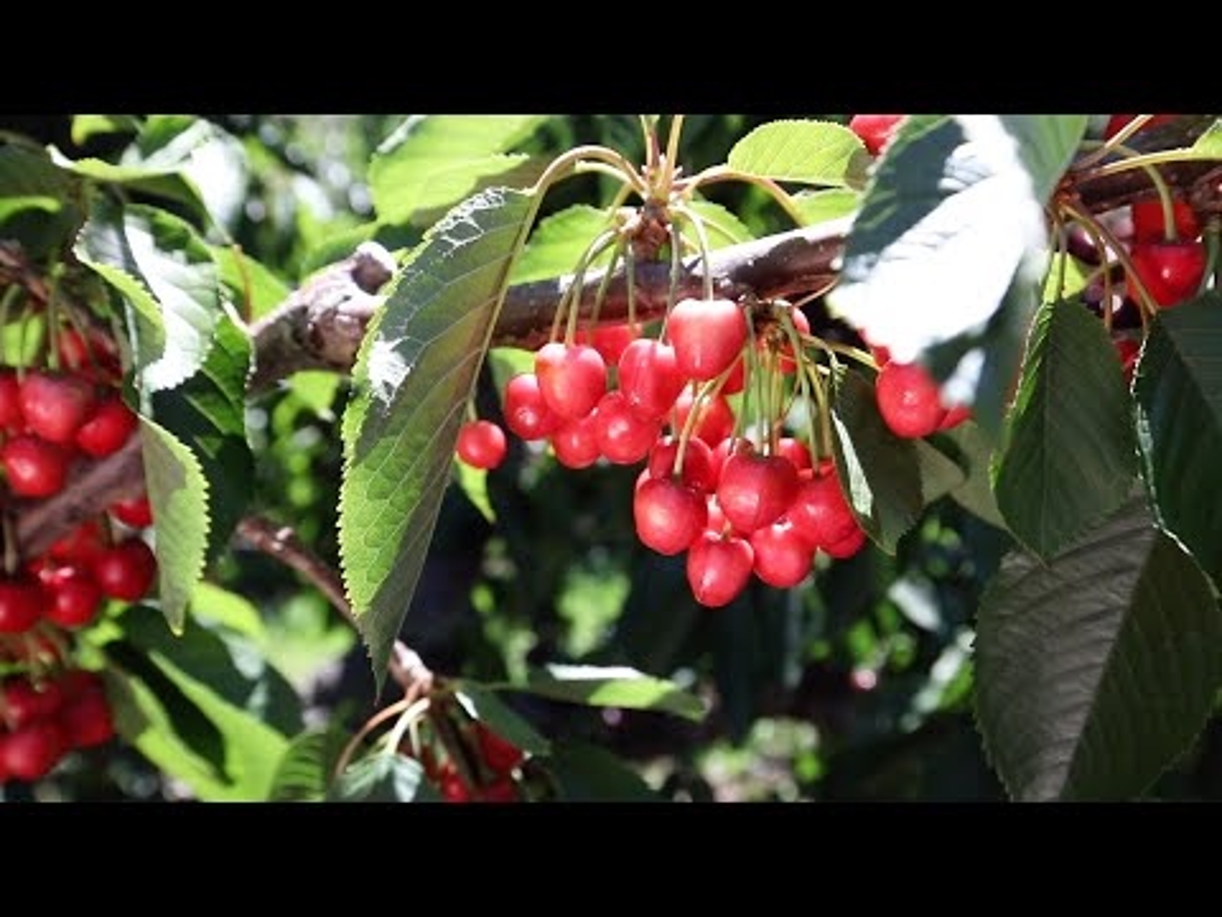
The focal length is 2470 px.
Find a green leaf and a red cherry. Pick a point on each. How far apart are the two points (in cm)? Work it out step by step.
Green leaf: pixel (416, 403), depth: about 61.8 cm
Red cherry: pixel (757, 490), depth: about 62.0 cm
Gap in the image plane: about 8.8 cm
Depth gap = 62.0 - 61.8 = 0.2 cm
Straight-line distance = sqrt(gap in the image plane^2 + depth gap^2) = sqrt(8.8^2 + 0.2^2) = 8.8 cm
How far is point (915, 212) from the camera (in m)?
0.493
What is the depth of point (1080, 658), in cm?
63.4
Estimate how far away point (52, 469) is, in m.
0.793
